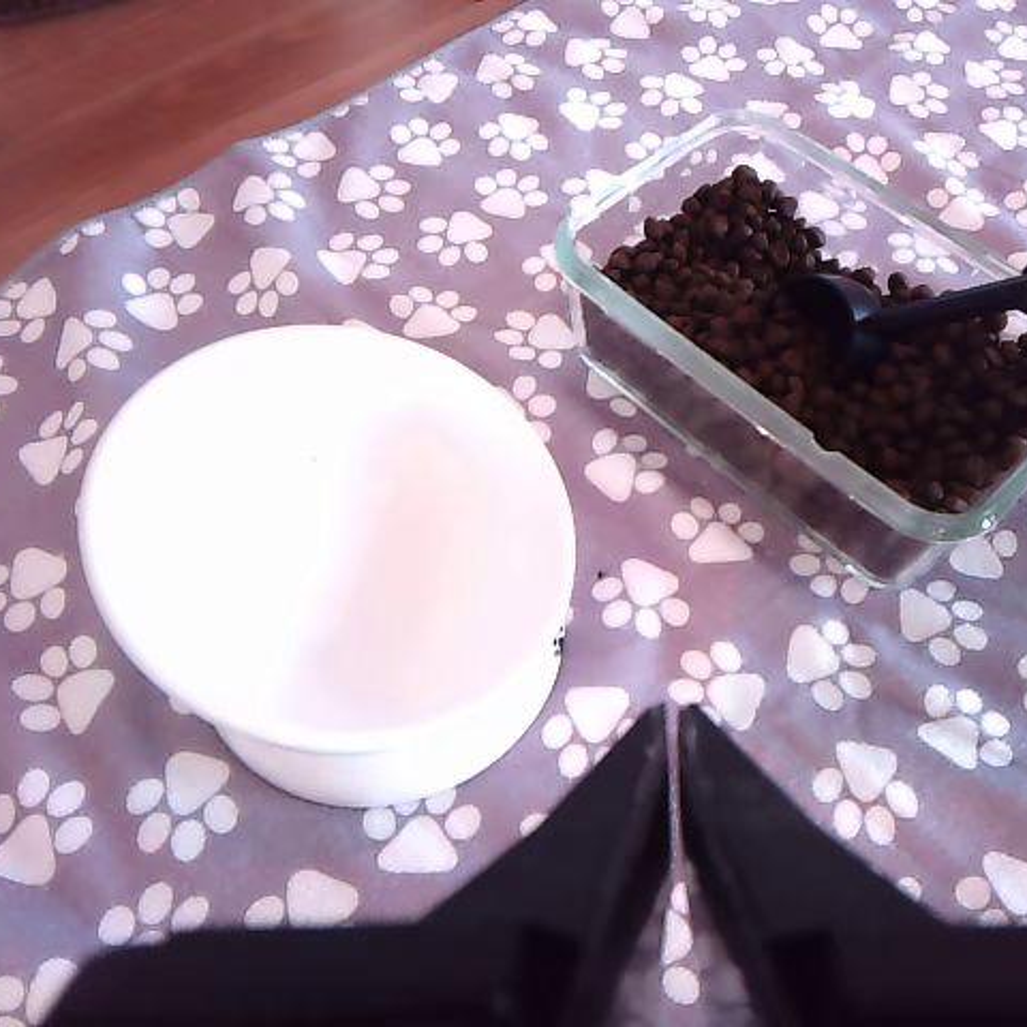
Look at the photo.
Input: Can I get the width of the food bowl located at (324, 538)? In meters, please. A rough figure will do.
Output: 0.15
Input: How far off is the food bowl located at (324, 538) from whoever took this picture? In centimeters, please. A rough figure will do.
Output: 30
